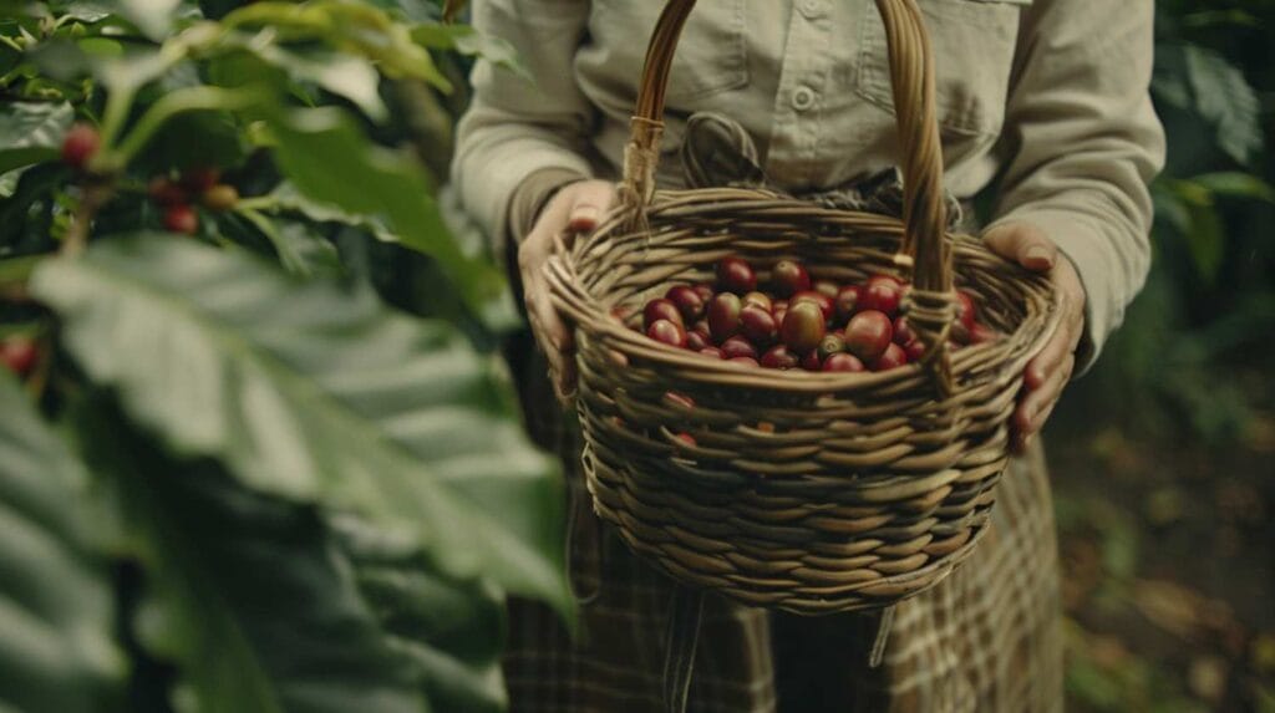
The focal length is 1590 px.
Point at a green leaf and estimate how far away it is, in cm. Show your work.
Pixel: (318, 400)
Opposite edges: (46, 263), (559, 526)
Span in pixels = sqrt((559 - 46)^2 + (526 - 263)^2) = 576 px
Actual span ≈ 16.0 cm
Distance from the camera = focal length * actual span / span in pixels = 1590 * 16.0 / 576 = 44.2 cm
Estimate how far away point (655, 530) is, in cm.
64.0
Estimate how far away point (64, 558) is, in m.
0.416
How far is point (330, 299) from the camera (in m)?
0.454
